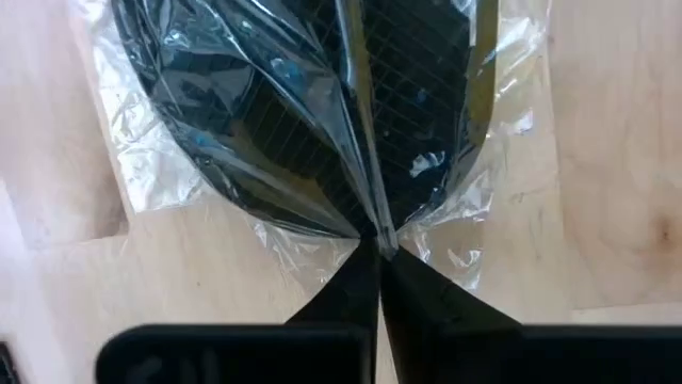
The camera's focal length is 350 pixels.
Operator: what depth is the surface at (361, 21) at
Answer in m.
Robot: The estimated depth of the surface at (361, 21) from the camera is 0.085 meters.
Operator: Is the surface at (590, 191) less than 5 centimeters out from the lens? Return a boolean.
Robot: false
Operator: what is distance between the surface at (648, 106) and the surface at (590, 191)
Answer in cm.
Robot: Taking depth into account, the surface at (648, 106) and the surface at (590, 191) are 2.4 centimeters apart.
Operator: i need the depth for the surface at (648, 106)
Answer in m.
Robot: The camera sees the surface at (648, 106) at a depth of 0.086 meters.
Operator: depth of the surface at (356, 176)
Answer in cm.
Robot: The camera sees the surface at (356, 176) at a depth of 9.4 centimeters.
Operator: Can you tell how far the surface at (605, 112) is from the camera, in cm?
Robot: The estimated depth of the surface at (605, 112) from the camera is 8.8 centimeters.
